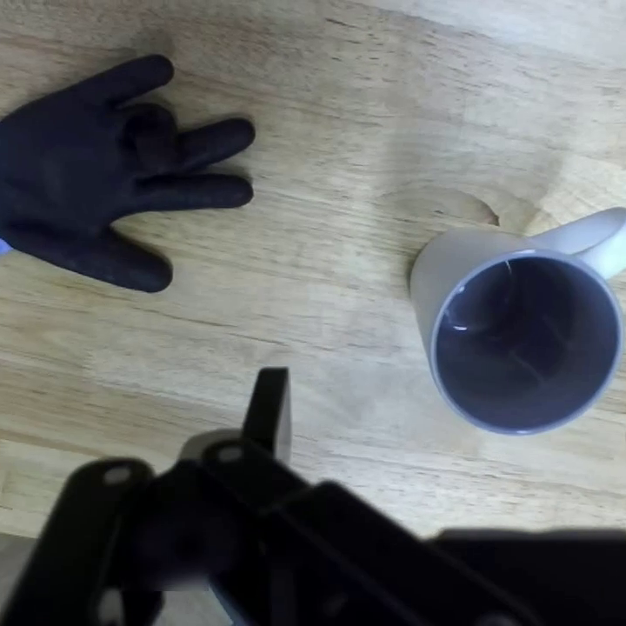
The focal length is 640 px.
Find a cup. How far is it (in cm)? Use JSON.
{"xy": [524, 343], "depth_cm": 34.8}
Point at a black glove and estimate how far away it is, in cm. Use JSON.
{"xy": [55, 178], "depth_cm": 35.7}
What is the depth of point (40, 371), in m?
0.405
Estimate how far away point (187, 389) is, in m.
0.411
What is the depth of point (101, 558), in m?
0.089
